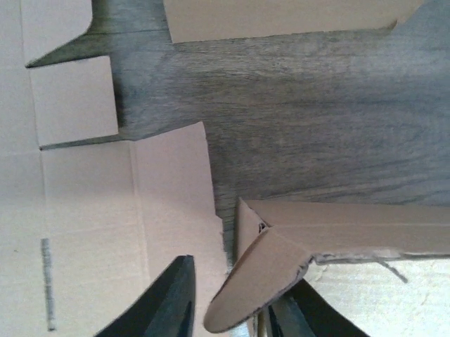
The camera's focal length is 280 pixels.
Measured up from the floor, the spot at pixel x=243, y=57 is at 0.0 centimeters.
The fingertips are 10.1 centimeters off the floor.
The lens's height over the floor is 19.9 centimeters.
